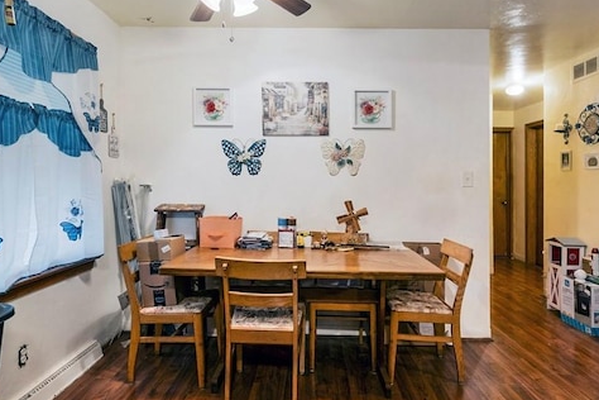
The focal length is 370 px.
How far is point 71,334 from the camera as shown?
243 cm

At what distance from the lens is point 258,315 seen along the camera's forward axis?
6.96 ft

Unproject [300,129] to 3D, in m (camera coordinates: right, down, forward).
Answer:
(0.01, -0.58, 3.02)

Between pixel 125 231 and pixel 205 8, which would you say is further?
pixel 125 231

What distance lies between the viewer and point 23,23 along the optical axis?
6.44 ft

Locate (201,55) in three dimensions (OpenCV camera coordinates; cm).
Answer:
(-81, -120, 305)

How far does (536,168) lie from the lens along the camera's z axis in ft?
17.9

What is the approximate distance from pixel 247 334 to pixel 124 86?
2.32 metres

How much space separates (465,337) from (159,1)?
3472 millimetres

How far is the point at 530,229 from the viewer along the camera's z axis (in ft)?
18.2

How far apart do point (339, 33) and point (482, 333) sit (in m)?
2.72

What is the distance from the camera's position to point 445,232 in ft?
9.95

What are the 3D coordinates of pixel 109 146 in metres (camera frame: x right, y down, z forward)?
(-1.49, -0.42, 2.91)

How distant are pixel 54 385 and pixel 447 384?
7.85ft

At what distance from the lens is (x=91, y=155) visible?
2526 mm

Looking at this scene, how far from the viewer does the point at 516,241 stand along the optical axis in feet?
19.4

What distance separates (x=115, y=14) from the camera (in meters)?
2.84

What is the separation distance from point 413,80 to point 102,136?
98.1 inches

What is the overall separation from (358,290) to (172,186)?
1.73 metres

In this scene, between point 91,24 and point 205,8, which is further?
point 91,24
